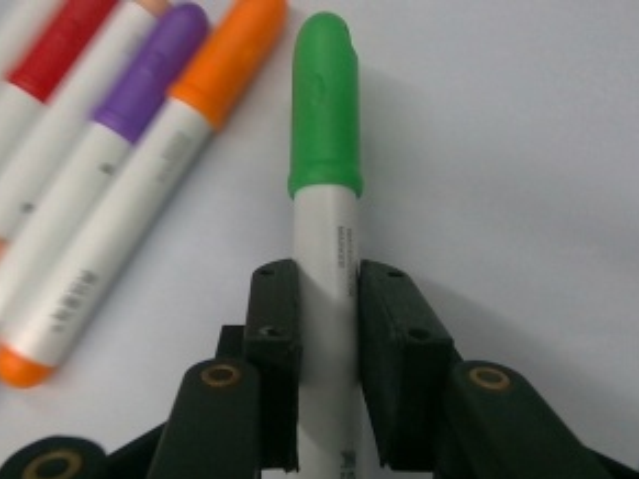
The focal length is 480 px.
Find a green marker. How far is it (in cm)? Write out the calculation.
Position in the image: (323, 165)
Edge pixels: (299, 270), (356, 270)
Apparent size = 356 - 299 = 57 px
Physical size ≈ 1.1 cm
Distance = focal length · physical size / apparent size = 480 · 1.1 / 57 = 9.3 cm
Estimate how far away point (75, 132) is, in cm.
13.9
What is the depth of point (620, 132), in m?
0.13
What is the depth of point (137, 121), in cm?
13.7
